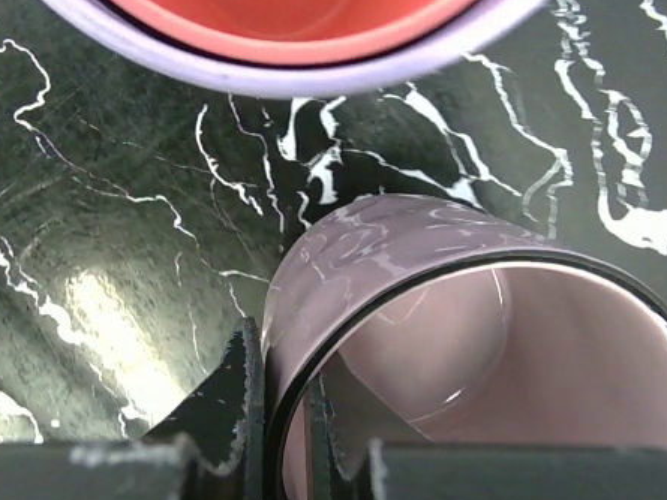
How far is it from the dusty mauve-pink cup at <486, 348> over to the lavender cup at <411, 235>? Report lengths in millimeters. 81 millimeters
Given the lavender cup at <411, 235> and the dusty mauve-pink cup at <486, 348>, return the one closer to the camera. the lavender cup
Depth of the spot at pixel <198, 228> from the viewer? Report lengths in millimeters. 200 millimeters
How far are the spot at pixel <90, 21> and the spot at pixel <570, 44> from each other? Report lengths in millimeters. 176 millimeters
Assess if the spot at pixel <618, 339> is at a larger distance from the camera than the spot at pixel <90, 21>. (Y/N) Y
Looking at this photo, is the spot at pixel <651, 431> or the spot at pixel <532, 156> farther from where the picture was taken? the spot at pixel <532, 156>
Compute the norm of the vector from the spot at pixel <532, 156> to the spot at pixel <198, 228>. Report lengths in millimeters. 117 millimeters
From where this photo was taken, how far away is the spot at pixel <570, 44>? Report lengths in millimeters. 199 millimeters
